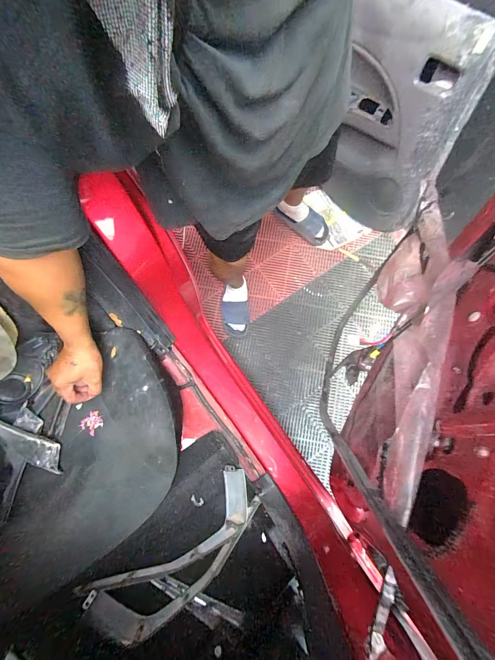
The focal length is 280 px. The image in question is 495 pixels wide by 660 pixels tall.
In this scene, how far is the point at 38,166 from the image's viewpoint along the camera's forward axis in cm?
25.2

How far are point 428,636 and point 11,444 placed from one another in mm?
841

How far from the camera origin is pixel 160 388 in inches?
24.39

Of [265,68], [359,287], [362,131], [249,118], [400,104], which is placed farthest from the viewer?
[359,287]

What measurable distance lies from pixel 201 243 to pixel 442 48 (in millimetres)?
958

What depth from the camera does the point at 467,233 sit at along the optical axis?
2.044ft

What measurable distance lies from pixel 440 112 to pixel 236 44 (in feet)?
3.08

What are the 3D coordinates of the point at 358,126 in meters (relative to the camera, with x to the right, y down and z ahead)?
(0.415, -0.765, 1.065)

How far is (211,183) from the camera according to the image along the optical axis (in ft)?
1.37

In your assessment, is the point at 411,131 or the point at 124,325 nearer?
the point at 124,325

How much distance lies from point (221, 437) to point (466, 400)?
1.990 feet

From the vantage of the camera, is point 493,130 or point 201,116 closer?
point 201,116

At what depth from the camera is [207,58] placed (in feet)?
0.78

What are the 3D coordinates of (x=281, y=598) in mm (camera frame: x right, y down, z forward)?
(93, 738, 780)

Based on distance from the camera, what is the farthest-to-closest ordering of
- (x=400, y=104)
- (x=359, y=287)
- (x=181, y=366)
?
(x=359, y=287)
(x=400, y=104)
(x=181, y=366)

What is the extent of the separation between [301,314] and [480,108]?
2.759 ft

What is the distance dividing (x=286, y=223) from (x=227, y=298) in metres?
0.46

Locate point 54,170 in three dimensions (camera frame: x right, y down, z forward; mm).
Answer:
(-179, -148, 263)

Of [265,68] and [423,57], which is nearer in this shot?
[265,68]

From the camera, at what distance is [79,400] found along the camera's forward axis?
56.6cm

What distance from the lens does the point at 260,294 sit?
1271 mm

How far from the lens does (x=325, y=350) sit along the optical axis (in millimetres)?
1223

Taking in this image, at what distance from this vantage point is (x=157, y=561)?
2.663ft
